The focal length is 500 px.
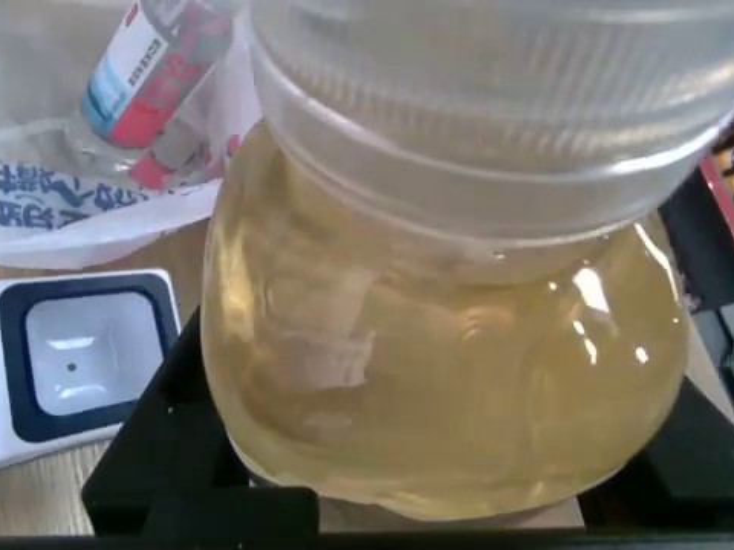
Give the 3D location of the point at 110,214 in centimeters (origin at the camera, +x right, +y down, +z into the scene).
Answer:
(-15.9, -3.8, 30.6)

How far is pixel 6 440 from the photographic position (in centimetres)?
23.7

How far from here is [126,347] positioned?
0.962 feet

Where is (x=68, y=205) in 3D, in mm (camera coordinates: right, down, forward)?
(-208, -49, 340)

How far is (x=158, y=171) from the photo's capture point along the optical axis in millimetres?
395

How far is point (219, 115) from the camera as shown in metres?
0.408

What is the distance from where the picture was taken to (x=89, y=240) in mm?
289

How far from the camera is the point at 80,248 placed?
28.8cm

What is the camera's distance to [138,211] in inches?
12.62

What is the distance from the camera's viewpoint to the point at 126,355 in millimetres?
292

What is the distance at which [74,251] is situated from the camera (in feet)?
0.938
